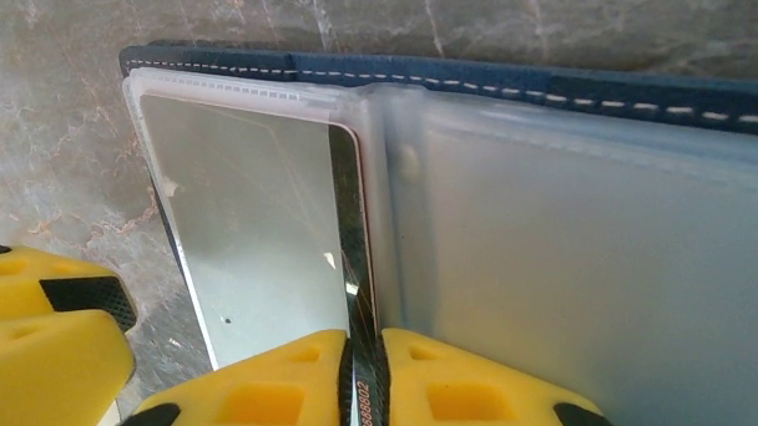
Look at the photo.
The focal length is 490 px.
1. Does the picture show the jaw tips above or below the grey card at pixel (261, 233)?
below
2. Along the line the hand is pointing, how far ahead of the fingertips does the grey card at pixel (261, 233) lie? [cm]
1.4 centimeters
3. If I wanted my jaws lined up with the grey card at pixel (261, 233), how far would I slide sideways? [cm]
left: 2.1 centimeters
